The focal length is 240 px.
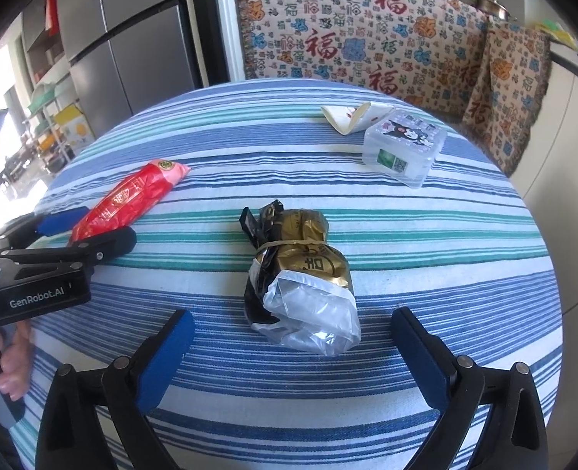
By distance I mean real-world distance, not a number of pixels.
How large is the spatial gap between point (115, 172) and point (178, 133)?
8.7 cm

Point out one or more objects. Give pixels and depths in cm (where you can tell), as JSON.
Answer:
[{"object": "cartoon sticker", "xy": [410, 134], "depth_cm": 15.9}, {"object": "folded paper scrap", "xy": [354, 115]}, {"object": "red wrapper", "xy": [131, 197]}, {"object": "patterned blanket", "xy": [369, 36]}, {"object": "crumpled black-and-gold bag", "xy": [300, 255]}]

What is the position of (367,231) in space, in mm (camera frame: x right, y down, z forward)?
(49, -2, 141)

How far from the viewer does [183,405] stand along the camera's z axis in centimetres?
8.5

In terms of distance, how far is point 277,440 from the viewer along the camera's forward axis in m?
0.07

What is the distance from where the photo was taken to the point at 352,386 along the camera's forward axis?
0.09 m

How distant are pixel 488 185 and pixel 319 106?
8.40 inches

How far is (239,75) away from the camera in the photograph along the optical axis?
75.9cm

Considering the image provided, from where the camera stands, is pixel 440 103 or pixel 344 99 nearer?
pixel 344 99

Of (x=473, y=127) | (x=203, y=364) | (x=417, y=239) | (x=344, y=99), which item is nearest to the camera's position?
(x=203, y=364)

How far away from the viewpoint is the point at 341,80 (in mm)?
753

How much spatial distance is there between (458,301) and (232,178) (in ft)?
0.59

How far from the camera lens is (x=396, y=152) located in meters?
0.16

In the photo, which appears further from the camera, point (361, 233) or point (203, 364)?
point (361, 233)

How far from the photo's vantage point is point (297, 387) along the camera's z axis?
9.2 centimetres

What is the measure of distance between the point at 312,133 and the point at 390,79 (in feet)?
2.56

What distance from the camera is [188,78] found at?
0.75 meters

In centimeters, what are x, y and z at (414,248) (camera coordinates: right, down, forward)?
(7.7, 0.8, 13.0)
